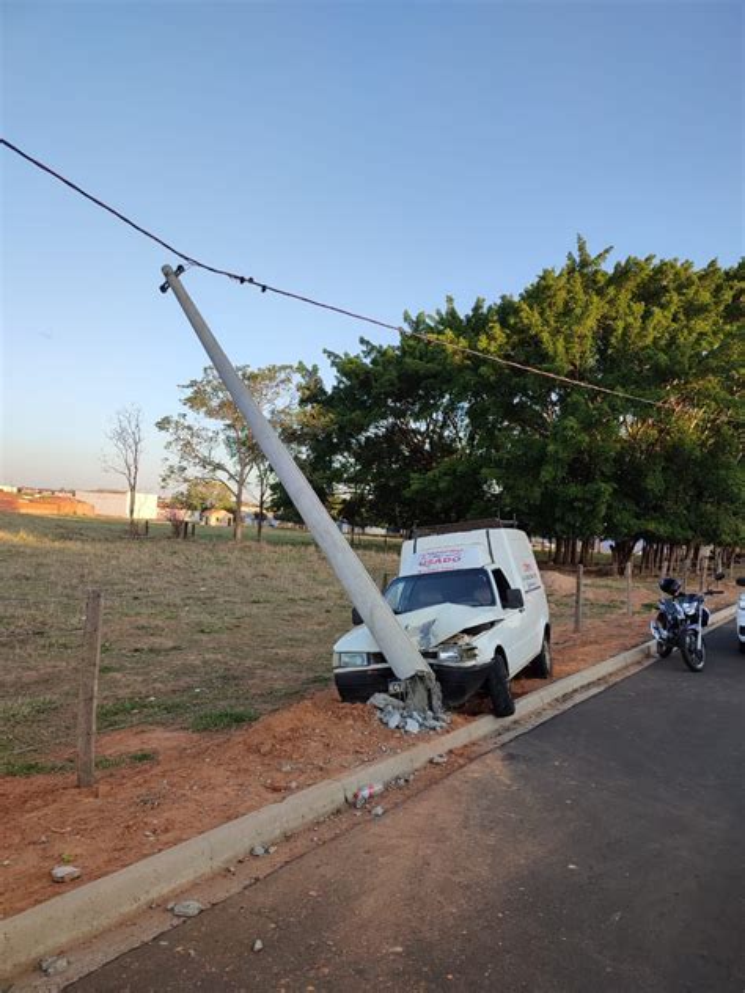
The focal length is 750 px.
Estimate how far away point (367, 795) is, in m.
5.54
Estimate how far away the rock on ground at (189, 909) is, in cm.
384.6
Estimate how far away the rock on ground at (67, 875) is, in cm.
393.6
